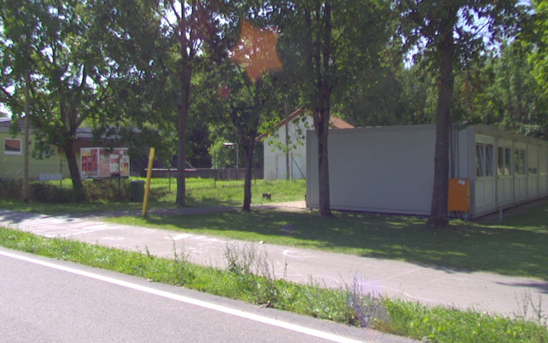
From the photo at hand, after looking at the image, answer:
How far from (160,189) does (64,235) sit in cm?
1751

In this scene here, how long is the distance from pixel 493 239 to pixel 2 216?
13310 millimetres

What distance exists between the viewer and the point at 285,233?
11.2m

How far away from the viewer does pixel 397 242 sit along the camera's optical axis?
10.4m

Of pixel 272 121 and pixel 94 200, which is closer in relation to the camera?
pixel 272 121

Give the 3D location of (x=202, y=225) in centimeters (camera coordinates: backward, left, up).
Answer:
(-1255, 181, -131)

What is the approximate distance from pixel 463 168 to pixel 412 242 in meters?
6.26

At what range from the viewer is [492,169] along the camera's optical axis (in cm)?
1782

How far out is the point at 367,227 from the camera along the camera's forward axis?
1339cm

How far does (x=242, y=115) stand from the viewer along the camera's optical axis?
15996 millimetres

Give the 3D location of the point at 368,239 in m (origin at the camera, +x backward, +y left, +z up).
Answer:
(-10.54, -1.95, -1.37)

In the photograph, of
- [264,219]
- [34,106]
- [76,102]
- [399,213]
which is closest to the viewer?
[264,219]

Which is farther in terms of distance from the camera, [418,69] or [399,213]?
[399,213]

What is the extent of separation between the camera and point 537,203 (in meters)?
23.6

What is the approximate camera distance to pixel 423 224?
14854mm

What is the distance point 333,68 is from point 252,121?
3909 millimetres

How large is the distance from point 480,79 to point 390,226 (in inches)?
207

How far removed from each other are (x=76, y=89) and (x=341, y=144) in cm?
1176

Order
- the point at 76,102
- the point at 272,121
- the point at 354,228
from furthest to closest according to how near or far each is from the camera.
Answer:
the point at 76,102 → the point at 272,121 → the point at 354,228

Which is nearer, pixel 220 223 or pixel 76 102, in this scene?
pixel 220 223

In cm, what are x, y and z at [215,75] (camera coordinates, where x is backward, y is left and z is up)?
(-1735, 206, 324)

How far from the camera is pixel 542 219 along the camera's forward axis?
16.6 meters

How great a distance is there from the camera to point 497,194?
18.1 m
